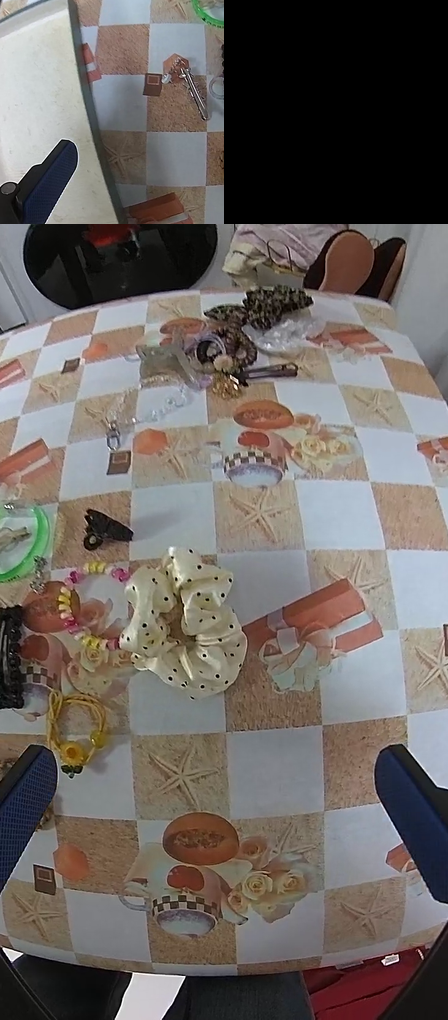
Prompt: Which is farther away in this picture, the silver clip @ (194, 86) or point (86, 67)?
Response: Seen from the camera, of the silver clip @ (194, 86) and point (86, 67) the further one is point (86, 67).

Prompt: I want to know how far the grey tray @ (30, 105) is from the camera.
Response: The camera's distance to the grey tray @ (30, 105) comes out to 279 millimeters.

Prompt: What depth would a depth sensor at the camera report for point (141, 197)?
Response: Looking through the camera, point (141, 197) is about 240 millimeters away.

